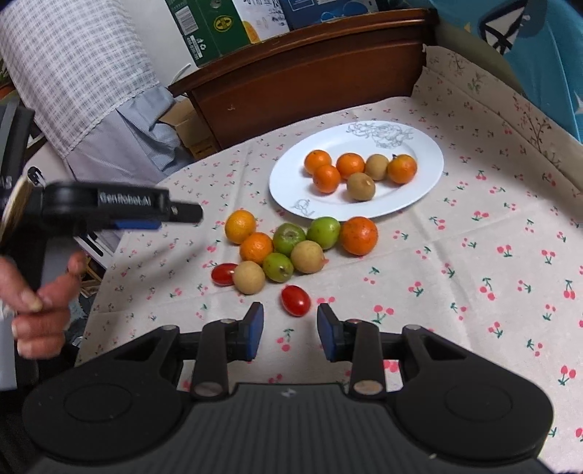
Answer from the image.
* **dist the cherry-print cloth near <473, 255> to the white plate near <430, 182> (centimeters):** 8.7
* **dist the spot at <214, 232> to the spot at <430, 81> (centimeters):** 40.3
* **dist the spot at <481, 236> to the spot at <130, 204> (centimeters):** 26.2
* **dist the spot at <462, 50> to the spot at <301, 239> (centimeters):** 34.9
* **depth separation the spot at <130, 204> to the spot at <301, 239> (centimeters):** 7.8
